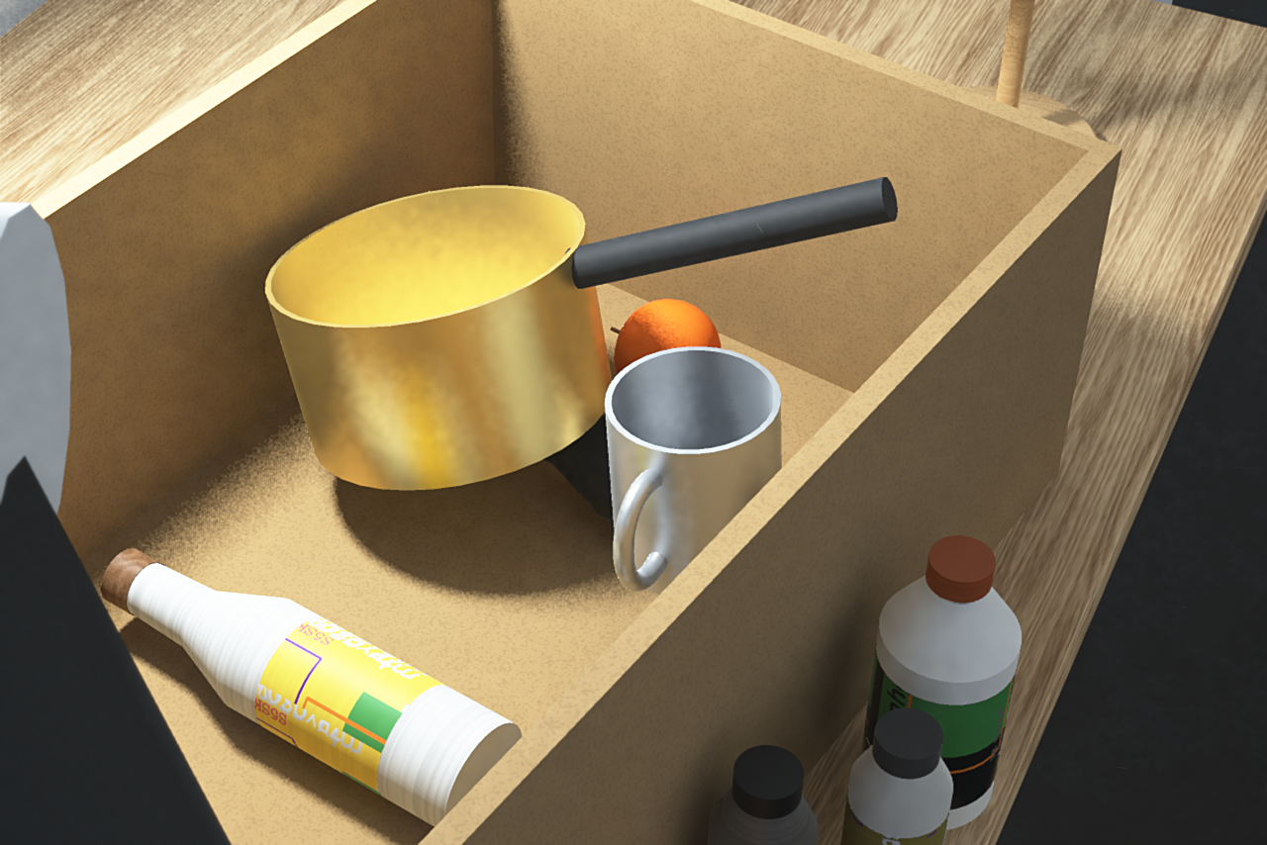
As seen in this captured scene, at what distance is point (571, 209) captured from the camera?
123.2cm

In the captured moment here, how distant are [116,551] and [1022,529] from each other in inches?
19.28

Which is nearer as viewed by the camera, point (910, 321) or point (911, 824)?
point (911, 824)

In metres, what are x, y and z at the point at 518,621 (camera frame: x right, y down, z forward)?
(-0.060, 0.104, 1.210)

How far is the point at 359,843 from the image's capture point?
1098 mm

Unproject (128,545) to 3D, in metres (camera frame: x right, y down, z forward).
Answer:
(-0.270, 0.066, 1.245)

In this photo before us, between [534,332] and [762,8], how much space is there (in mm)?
591

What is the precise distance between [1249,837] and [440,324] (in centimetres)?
109.0

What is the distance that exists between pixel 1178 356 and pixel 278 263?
54.0cm

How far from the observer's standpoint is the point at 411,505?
1.27 m

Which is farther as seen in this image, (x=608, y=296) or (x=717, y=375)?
(x=608, y=296)

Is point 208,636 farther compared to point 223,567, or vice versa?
point 223,567

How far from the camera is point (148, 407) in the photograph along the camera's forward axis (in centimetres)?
122.9

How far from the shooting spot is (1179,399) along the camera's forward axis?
136.6cm

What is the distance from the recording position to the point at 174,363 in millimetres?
1233

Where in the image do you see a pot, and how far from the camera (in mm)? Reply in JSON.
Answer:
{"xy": [496, 351], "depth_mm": 1157}

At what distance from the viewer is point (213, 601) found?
1.15m

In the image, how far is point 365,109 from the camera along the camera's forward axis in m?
1.29
